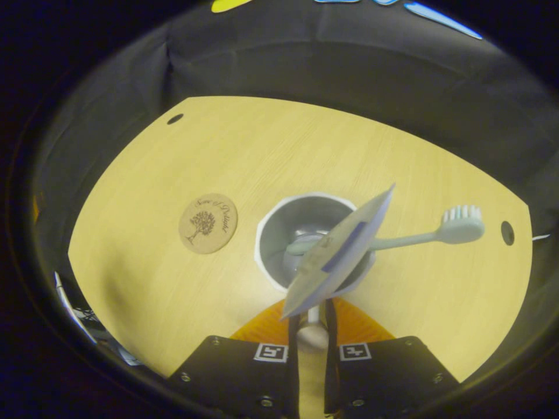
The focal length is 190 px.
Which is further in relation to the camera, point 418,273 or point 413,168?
point 413,168

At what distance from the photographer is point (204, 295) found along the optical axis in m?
0.166

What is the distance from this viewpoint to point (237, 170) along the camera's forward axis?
254 mm

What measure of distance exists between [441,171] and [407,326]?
0.269 metres

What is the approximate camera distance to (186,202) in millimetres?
236

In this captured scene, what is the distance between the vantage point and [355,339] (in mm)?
68

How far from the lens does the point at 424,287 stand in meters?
0.145

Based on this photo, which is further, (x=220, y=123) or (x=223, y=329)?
(x=220, y=123)

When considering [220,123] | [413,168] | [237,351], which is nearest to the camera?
[237,351]

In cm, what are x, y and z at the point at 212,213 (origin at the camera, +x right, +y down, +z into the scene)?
(-8.0, 0.3, 22.1)

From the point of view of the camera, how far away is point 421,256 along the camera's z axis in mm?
164

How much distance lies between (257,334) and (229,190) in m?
0.194

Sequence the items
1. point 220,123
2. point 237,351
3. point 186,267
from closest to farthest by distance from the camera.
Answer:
point 237,351, point 186,267, point 220,123

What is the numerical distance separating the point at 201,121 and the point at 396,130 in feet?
1.318

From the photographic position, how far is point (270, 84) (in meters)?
0.451

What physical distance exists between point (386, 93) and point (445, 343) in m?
0.506

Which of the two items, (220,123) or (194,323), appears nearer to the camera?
(194,323)

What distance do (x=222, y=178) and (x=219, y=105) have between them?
306mm

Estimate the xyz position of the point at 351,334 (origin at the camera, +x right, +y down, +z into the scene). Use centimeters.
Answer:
(3.5, 7.3, 7.4)

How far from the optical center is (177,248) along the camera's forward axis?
0.661ft

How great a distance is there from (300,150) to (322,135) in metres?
0.055

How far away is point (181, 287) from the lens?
0.173m

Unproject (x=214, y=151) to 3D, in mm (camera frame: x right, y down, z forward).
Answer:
(-106, -107, 284)
